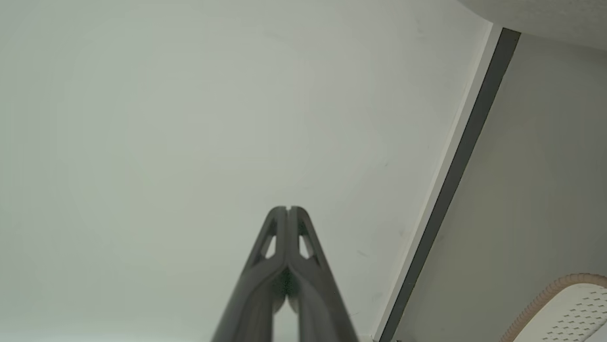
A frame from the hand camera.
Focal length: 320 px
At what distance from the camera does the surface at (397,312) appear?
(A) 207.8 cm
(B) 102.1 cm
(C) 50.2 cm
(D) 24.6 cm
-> B
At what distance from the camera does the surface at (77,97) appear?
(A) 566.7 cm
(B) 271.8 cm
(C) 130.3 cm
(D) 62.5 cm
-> D
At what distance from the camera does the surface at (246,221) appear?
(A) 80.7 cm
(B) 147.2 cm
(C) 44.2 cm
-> A
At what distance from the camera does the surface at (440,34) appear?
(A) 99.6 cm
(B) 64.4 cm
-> B
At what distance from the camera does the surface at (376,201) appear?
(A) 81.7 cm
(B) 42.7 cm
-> A
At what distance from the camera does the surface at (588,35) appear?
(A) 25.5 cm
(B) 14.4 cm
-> A
